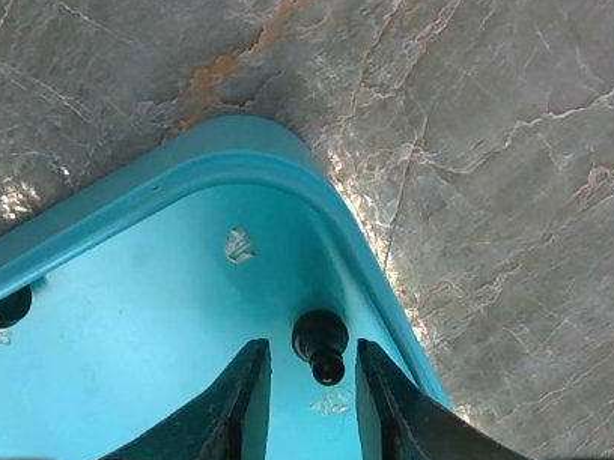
the surface at (571, 454) z distance from camera	19 centimeters
the surface at (109, 320) z distance from camera	16 centimeters
the surface at (519, 326) z distance from camera	17 centimeters
the surface at (565, 286) z distance from camera	17 centimeters
